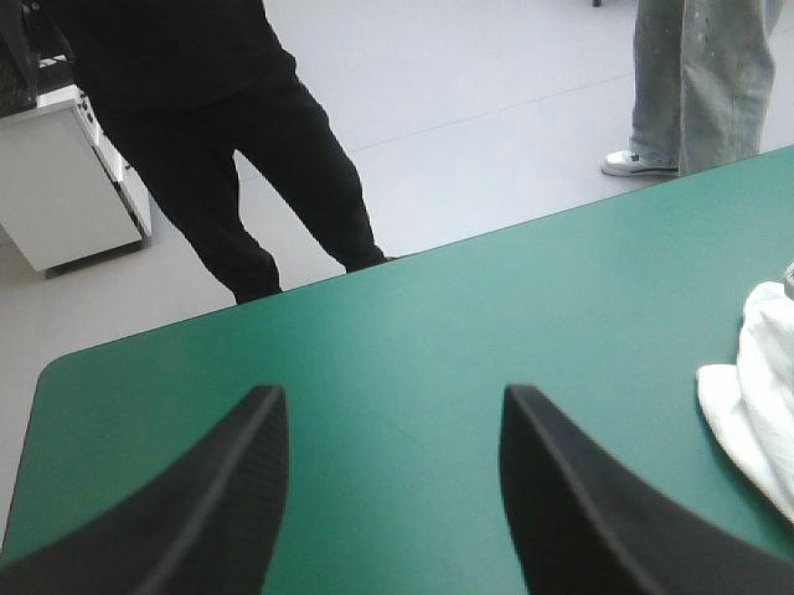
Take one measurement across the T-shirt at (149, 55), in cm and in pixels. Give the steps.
Actual size ≈ 36.8 cm
Endpoints: (75, 55), (283, 55)
Apparent size = 283 - 75 = 208 px
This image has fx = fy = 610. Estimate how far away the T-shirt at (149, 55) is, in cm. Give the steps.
Distance = focal length * actual size / apparent size = 610 * 36.8 / 208 = 107.9 cm
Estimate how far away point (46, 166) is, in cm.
202.5
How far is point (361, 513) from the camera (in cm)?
57.3
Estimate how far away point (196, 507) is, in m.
0.07
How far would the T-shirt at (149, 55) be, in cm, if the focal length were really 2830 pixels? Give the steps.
Distance = focal length * actual size / apparent size = 2830 * 36.8 / 208 = 500.7 cm
